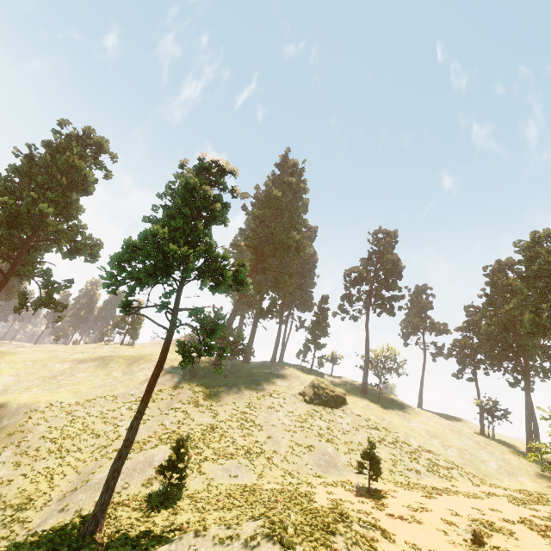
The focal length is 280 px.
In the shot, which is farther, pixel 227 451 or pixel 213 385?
pixel 213 385

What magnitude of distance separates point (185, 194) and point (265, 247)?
43.9 m

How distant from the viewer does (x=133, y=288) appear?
1736cm

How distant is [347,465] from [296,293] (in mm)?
44437

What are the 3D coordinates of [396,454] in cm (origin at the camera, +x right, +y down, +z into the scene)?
(1252, 1849, 2852)

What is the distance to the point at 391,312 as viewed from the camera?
55.3 meters

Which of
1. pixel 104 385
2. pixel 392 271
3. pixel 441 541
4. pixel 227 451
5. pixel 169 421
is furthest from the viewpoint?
pixel 392 271

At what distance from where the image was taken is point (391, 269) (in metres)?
54.3

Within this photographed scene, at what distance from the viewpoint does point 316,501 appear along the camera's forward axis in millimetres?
17422

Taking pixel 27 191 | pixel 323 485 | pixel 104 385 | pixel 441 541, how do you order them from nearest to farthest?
pixel 441 541 → pixel 323 485 → pixel 27 191 → pixel 104 385

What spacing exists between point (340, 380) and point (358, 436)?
82.1 ft

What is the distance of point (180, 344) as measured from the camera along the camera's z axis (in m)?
15.9

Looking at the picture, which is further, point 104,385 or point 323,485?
point 104,385

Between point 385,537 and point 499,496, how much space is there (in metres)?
18.8

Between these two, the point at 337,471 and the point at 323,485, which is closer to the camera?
the point at 323,485

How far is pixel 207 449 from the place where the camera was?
2281 cm

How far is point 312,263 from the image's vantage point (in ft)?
222

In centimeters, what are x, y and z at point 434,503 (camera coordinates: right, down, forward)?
(1127, 1616, 1955)

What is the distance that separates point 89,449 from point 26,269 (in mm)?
22916

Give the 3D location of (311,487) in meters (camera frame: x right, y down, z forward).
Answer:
(2.64, 15.68, 20.36)

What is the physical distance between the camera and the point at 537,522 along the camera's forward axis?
1803 cm

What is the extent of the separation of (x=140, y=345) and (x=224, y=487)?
52.5 meters

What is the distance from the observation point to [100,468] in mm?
19828
